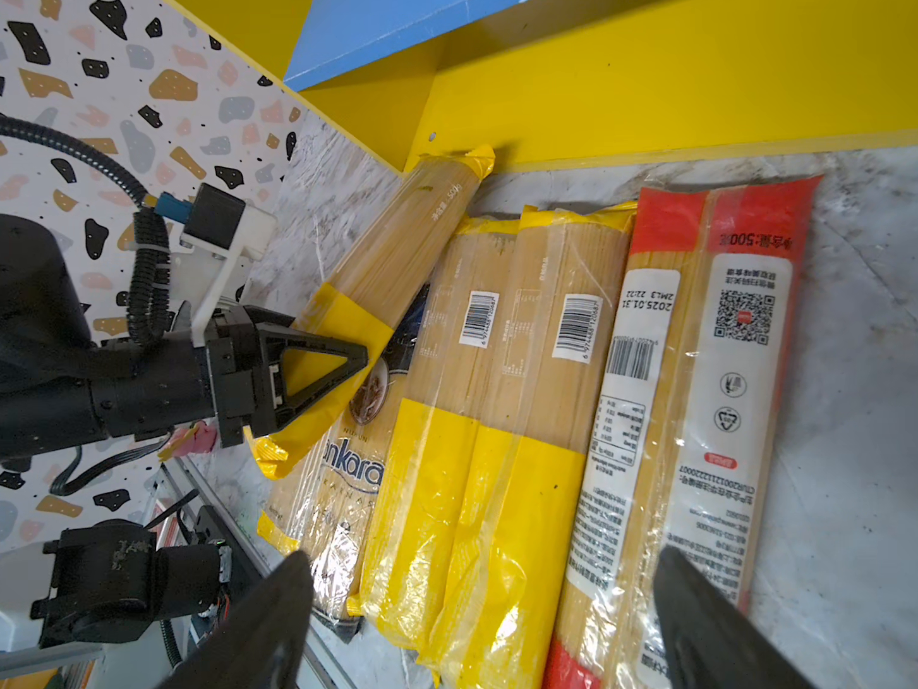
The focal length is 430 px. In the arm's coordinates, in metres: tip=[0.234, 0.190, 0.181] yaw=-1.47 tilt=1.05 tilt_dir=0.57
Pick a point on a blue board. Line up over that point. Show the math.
Blue board: at (389, 2)
Spot straight below the gripper: (684, 546)
Offset right in the picture ~ -0.078 m
Offset up in the picture ~ 0.284 m
Picture right, in the arm's axes = (cos(yaw), sin(yaw)) = (cos(-1.47), sin(-1.47)) = (0.101, -0.995)
Picture up, in the arm's axes = (-sin(yaw), cos(yaw)) = (0.995, 0.101)
Move = offset right * picture right + offset up * picture up = -0.078 * (0.101, -0.995) + 0.284 * (0.995, 0.101) = (0.275, 0.106) m
New position = tip + move = (0.234, 0.190) + (0.275, 0.106) = (0.509, 0.296) m
Distance to move = sqrt(0.275**2 + 0.106**2) = 0.295 m
Lined up to begin with (within 0.02 m)? 0.295 >= 0.02, so no
